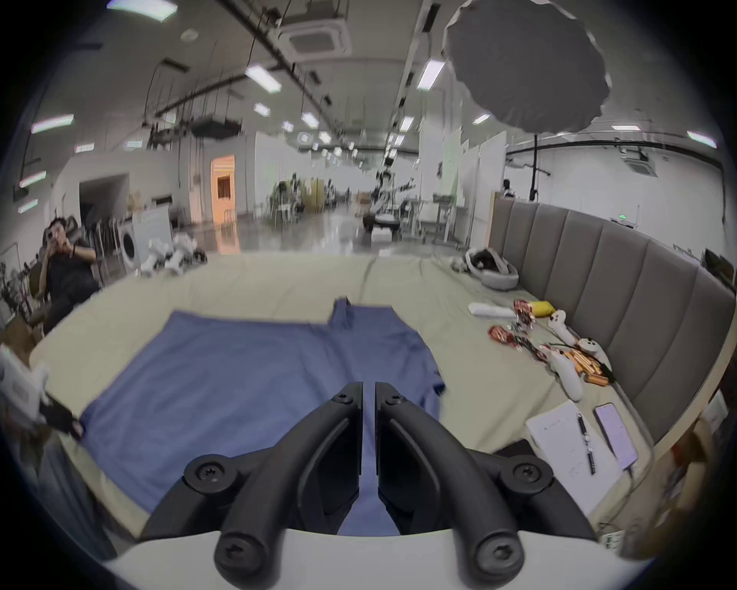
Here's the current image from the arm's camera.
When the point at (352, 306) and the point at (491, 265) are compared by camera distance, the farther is the point at (491, 265).
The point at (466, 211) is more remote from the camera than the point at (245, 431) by 3.127 m.
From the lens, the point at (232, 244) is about 3.556 m away.
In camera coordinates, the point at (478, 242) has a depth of 2.943 m.
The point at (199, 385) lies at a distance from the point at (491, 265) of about 1.054 m.
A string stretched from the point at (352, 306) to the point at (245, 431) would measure 0.385 m.
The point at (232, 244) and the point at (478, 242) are 4.248 m apart.
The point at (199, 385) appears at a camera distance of 0.289 m.
